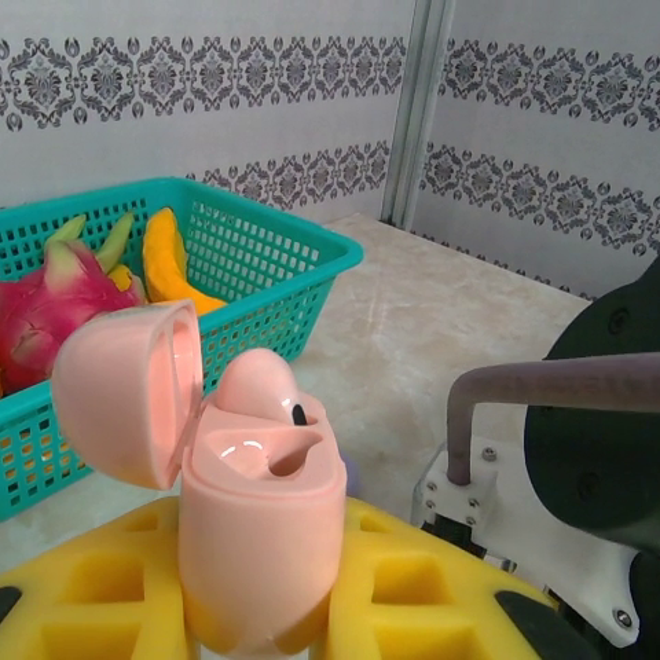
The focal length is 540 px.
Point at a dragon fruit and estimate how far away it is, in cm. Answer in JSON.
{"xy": [33, 312], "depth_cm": 35.3}
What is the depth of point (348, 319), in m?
0.542
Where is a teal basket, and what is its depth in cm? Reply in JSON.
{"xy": [3, 457], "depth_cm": 28.0}
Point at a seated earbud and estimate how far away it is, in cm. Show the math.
Location: (256, 385)
Opposite edges: (223, 375), (297, 391)
Span in the image = √((297 − 223)² + (391 − 375)²) = 76 px
Actual span ≈ 1.2 cm
Depth = focal length × actual span / span in the image = 540 × 1.2 / 76 = 8.5 cm
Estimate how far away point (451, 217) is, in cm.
78.8
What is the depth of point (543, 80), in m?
0.638
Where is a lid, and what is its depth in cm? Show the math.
Location: (128, 370)
Opposite edges: (126, 310), (126, 481)
Span in the image = 481 − 310 = 171 px
Actual span ≈ 2.5 cm
Depth = focal length × actual span / span in the image = 540 × 2.5 / 171 = 7.9 cm
